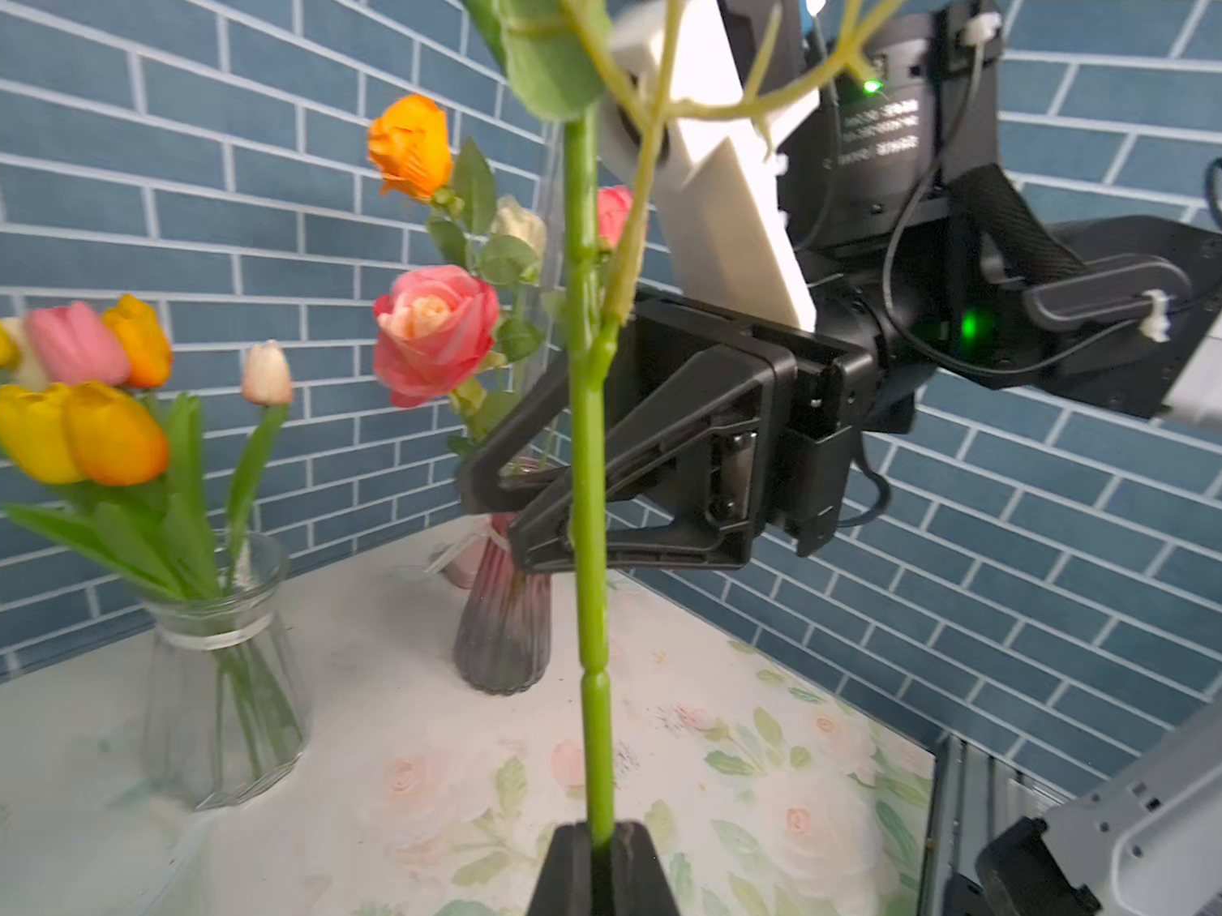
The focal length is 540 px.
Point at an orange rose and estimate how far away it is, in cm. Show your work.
Position in the image: (408, 136)
Edges: (370, 156), (447, 144)
Size in pixels = √((447 - 370)² + (156 - 144)²) = 78 px
Actual size ≈ 5.8 cm
Distance = focal length × actual size / size in pixels = 540 × 5.8 / 78 = 40.2 cm
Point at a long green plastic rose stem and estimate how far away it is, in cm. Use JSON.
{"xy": [602, 795], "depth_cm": 8.8}
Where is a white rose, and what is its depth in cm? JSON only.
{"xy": [819, 832], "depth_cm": 51.9}
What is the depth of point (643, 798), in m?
0.504
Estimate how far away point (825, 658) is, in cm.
75.1
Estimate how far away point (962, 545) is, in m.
0.626
